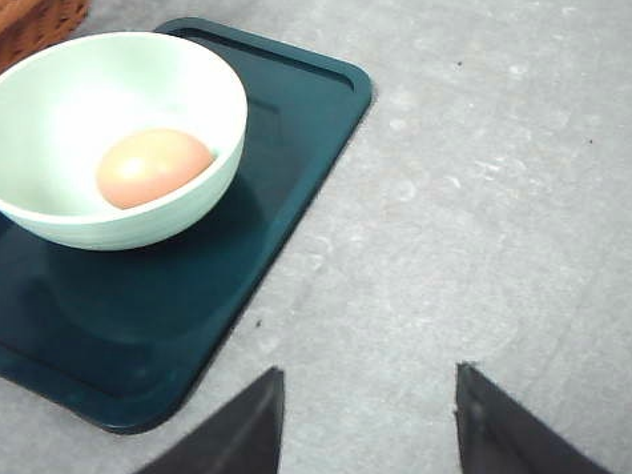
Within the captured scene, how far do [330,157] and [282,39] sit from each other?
0.128 m

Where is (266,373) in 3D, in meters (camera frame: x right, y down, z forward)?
(-0.010, 0.027, 0.122)

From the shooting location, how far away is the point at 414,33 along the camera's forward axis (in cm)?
44.2

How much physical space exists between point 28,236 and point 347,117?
0.194 meters

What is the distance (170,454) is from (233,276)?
0.760ft

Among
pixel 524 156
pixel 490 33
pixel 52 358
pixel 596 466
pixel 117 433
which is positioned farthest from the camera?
pixel 490 33

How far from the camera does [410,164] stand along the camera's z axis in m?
0.367

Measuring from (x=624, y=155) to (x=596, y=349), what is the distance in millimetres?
141

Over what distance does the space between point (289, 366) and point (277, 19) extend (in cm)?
27.7

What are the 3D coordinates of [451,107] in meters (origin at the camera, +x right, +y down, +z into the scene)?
(0.090, -0.086, 0.395)

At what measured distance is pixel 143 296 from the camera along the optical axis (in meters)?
0.316

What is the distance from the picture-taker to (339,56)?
429 millimetres

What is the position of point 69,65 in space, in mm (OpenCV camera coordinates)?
(-134, -94, 346)

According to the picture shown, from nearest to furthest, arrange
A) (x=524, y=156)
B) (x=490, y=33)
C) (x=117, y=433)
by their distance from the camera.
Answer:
(x=117, y=433), (x=524, y=156), (x=490, y=33)

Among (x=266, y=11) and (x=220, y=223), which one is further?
(x=266, y=11)

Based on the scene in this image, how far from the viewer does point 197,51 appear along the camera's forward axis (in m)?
0.339

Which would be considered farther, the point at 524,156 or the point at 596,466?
the point at 524,156

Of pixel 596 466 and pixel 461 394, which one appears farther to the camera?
pixel 461 394

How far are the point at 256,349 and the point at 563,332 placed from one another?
155 millimetres

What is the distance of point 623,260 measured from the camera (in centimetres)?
32.0

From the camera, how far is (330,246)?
0.333 m

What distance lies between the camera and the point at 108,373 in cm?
29.2

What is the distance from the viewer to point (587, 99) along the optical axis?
395mm
